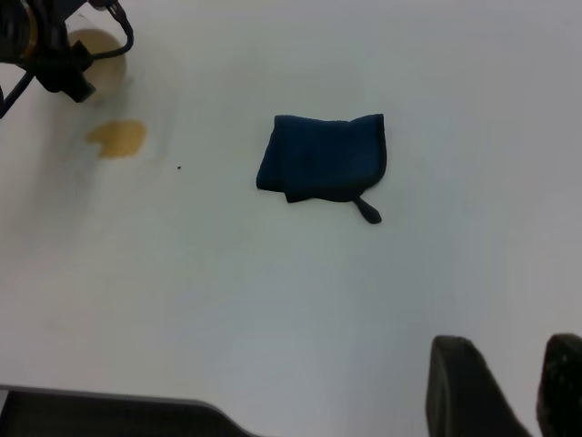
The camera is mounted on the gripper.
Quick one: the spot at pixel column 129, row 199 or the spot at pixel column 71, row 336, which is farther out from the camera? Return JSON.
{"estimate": "spot at pixel column 129, row 199"}
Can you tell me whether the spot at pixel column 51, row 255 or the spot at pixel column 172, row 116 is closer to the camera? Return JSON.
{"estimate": "spot at pixel column 51, row 255"}
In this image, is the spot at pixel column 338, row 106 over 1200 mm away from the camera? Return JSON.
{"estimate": false}
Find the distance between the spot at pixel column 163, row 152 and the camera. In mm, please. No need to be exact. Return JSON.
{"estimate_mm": 623}
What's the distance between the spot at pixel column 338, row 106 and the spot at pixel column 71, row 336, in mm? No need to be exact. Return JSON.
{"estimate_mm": 377}
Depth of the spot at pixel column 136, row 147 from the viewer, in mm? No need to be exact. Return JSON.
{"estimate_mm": 630}
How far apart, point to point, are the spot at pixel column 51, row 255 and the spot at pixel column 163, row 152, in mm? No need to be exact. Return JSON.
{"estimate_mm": 162}
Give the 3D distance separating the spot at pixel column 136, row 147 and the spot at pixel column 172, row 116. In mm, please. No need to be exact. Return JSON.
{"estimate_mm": 57}
